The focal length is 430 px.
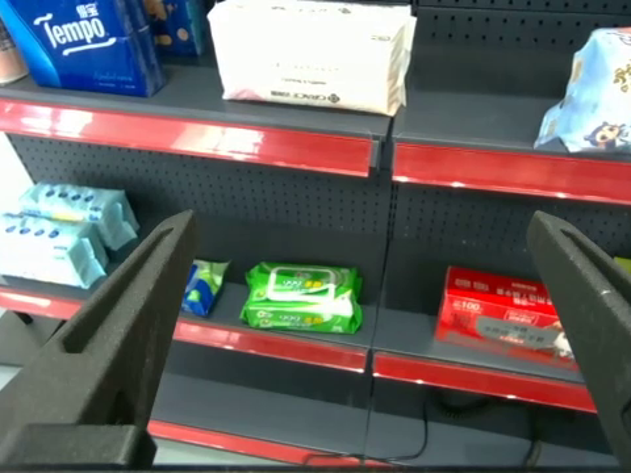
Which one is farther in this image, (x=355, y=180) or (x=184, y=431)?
(x=184, y=431)

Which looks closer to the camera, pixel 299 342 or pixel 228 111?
pixel 228 111

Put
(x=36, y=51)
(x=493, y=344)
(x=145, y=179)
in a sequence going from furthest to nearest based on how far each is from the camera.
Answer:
(x=145, y=179), (x=493, y=344), (x=36, y=51)

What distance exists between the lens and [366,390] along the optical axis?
3.094ft

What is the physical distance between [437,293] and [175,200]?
546 mm

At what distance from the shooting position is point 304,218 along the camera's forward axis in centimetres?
84.2

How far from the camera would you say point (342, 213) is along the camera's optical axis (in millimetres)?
813

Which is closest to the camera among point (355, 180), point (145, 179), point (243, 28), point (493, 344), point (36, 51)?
point (243, 28)

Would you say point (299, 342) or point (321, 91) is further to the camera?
point (299, 342)

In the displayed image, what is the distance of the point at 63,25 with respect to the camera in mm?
470

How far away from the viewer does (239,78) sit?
478mm

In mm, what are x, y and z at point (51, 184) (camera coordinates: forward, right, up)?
(843, -506, 100)

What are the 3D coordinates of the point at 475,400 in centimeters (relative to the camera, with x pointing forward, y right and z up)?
(93.4, 35.5, -36.4)

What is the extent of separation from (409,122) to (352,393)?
67.6 centimetres

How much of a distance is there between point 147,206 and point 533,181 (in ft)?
2.46

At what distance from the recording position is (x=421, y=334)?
0.70 metres

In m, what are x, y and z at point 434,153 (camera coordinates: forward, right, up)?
(0.433, 0.121, 0.085)

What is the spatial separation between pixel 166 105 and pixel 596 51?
1.406ft

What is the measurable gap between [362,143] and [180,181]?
1.676 feet

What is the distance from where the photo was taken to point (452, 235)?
2.599ft

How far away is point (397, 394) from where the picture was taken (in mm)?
938

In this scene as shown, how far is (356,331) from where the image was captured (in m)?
0.71

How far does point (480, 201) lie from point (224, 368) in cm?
66.8
